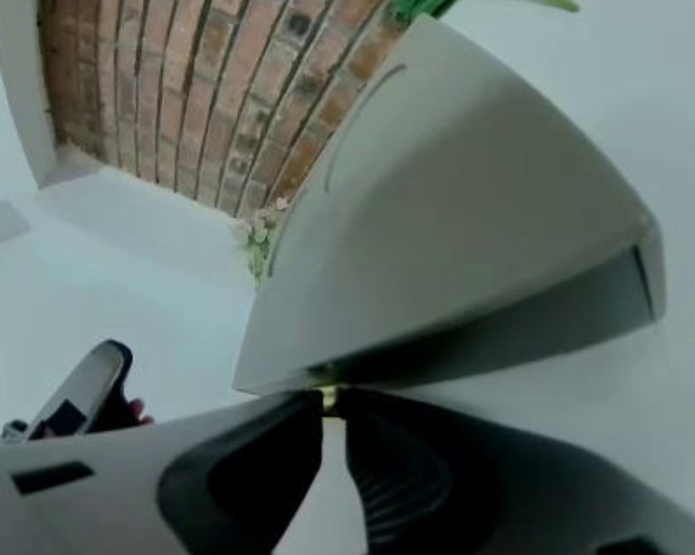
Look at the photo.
Under 1.2 metres from the camera, the surface at (210,173)? (Y/N)
Answer: Y
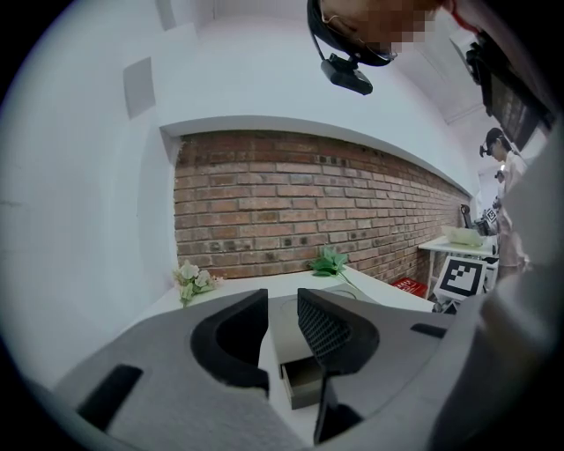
Under 0.09 metres from the camera, the surface at (373,332)? (Y/N)
Answer: Y
